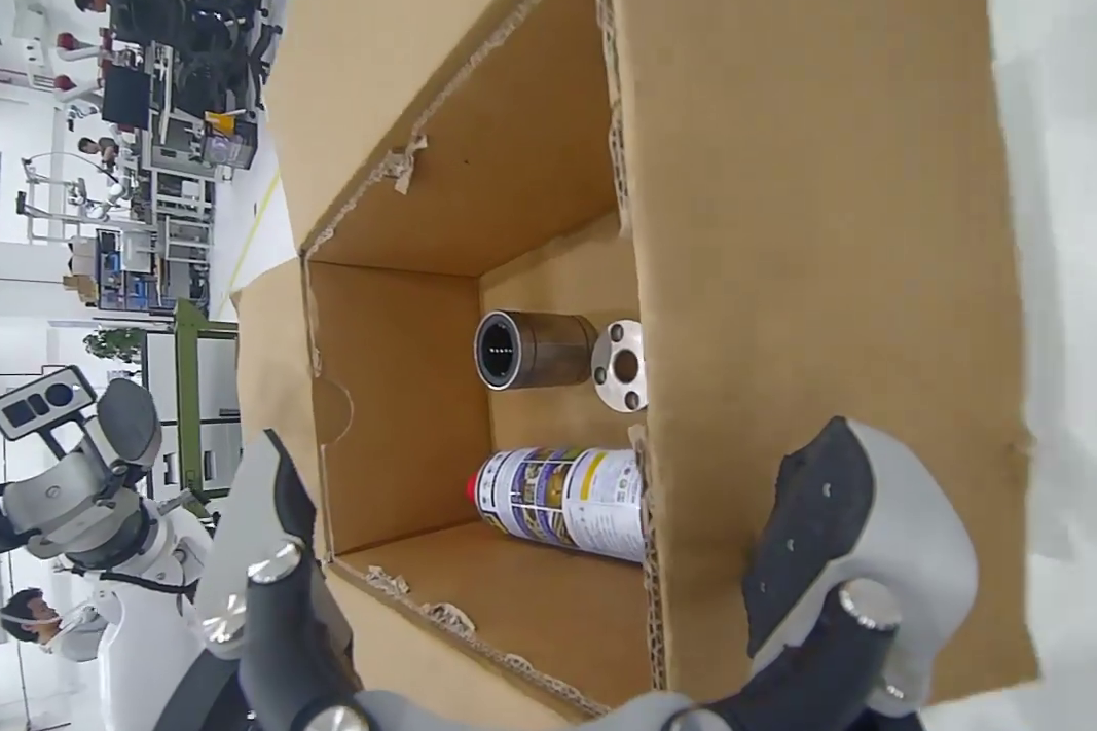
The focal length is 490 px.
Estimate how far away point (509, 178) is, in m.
0.264
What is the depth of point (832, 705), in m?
0.058
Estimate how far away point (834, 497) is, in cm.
7.6
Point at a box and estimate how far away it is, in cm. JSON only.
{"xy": [734, 138], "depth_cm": 11.5}
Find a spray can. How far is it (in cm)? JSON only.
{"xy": [579, 500], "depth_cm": 27.6}
